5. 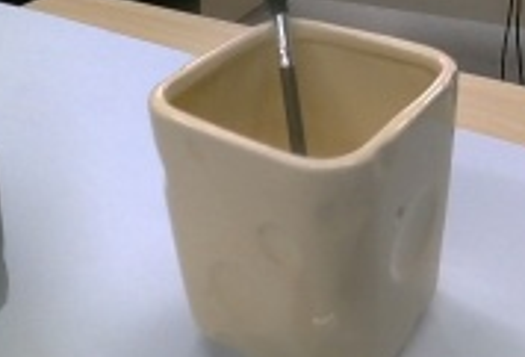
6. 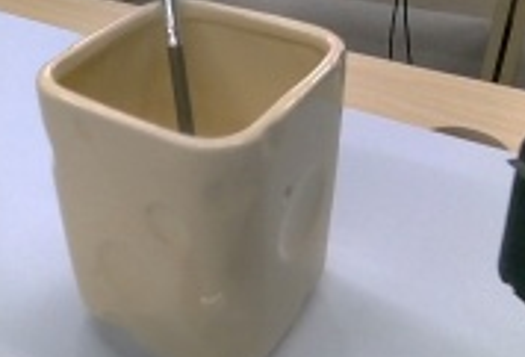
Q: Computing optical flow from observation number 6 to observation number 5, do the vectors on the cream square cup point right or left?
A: right
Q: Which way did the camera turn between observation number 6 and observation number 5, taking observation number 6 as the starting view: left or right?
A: left
